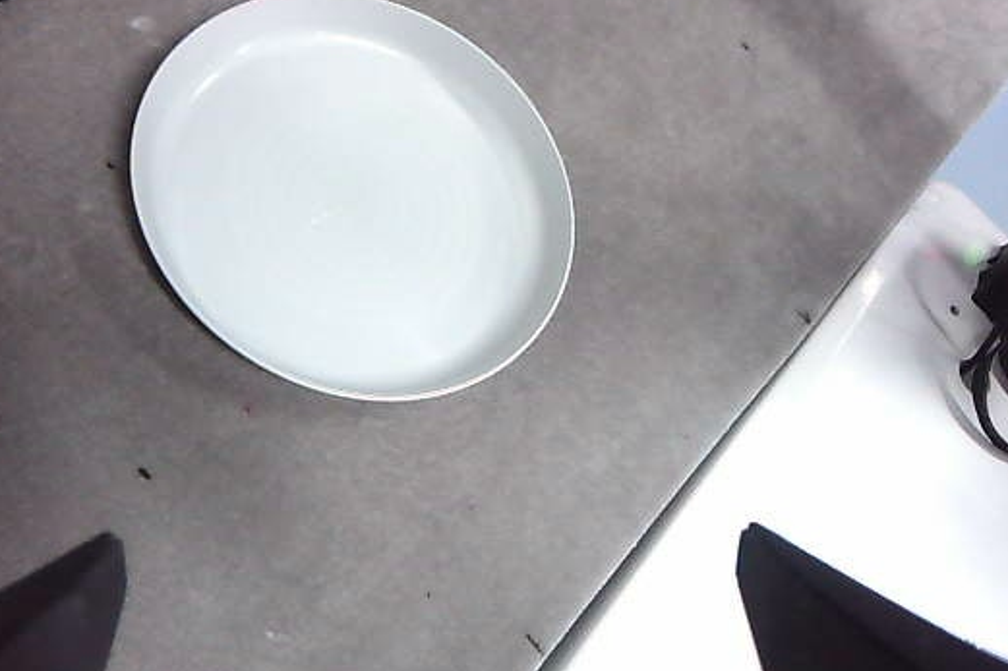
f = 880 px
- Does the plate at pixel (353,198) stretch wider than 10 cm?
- Yes
